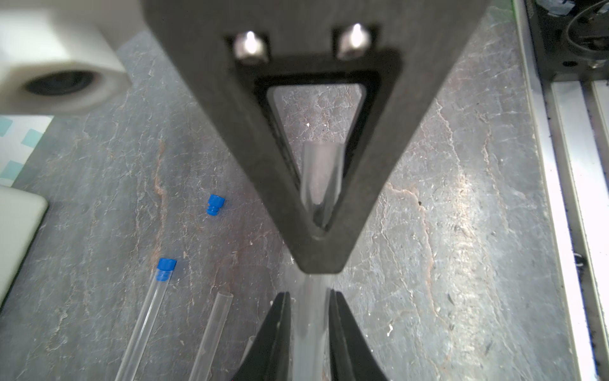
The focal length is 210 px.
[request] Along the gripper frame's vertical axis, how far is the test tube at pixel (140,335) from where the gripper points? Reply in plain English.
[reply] Offset is 13.5 cm down.
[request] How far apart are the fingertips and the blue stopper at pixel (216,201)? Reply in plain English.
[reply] Looks like 17.5 cm.
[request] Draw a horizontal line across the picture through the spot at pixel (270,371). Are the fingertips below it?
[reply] No.
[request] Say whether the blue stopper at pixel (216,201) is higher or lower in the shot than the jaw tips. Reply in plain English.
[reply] In the shot, the blue stopper at pixel (216,201) appears higher than the jaw tips.
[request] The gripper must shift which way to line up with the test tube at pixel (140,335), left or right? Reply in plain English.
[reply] Left for the test tube at pixel (140,335).
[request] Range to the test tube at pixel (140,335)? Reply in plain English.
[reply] 21.4 cm or so.
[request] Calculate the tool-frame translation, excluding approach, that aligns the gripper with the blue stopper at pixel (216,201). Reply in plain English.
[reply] Go 10.1 cm left and 3.3 cm down.
